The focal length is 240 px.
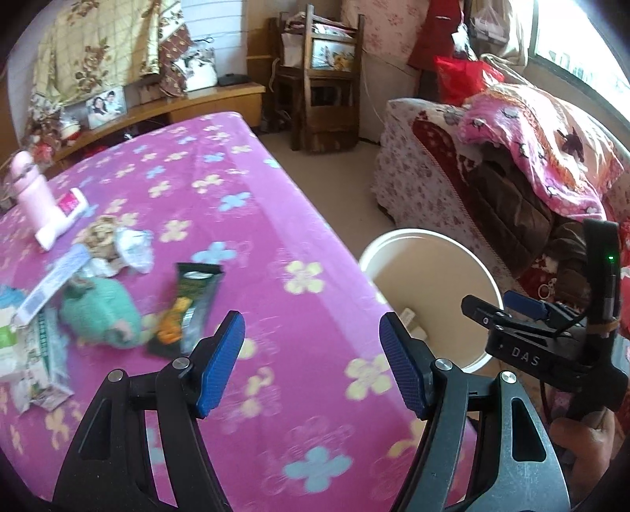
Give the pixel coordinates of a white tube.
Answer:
(63, 216)

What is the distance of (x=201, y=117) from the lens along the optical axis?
548mm

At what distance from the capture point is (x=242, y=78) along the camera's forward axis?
45.91 inches

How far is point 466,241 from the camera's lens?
0.59m

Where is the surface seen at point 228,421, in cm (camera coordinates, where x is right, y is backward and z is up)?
(-5.9, -13.4, -11.4)

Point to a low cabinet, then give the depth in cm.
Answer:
(197, 102), 98.0 cm

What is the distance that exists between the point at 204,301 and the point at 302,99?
4.156 feet

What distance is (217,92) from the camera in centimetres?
101.2

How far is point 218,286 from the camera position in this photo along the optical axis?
0.684ft

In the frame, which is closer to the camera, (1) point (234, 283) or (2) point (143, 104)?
(1) point (234, 283)

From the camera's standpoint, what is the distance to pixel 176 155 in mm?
385

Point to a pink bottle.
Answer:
(33, 193)

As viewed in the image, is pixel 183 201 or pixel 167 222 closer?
pixel 167 222

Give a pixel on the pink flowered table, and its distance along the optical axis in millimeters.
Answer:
[276,220], 272 millimeters

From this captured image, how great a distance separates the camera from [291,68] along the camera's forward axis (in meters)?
1.05

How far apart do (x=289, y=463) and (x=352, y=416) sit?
56mm

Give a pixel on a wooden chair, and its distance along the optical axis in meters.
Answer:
(318, 79), 1.063 meters

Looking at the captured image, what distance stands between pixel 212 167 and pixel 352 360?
1.127 feet

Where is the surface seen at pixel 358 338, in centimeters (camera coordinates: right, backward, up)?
(3.7, -18.6, -6.5)

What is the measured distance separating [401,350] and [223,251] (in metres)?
0.20

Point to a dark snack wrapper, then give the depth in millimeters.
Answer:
[188,311], 162 millimeters

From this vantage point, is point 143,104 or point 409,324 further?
point 143,104

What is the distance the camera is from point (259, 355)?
17.1 cm
